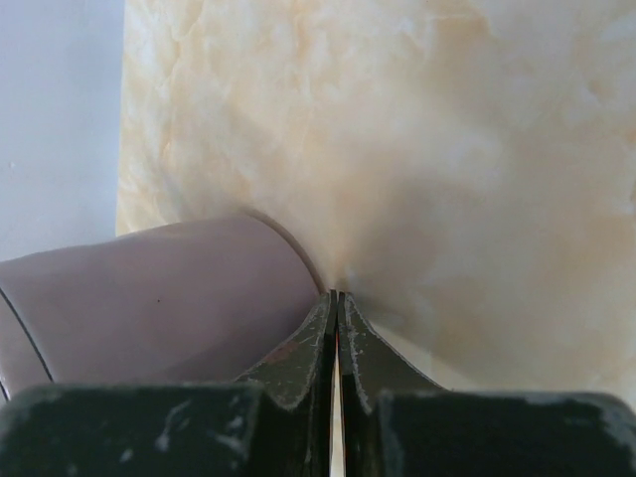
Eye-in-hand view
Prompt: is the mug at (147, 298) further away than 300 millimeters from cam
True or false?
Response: False.

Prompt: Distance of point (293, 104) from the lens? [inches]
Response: 5.6

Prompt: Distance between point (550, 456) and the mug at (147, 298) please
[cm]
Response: 11.2

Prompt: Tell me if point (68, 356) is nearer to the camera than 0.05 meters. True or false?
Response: False.

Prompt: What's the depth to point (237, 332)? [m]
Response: 0.132

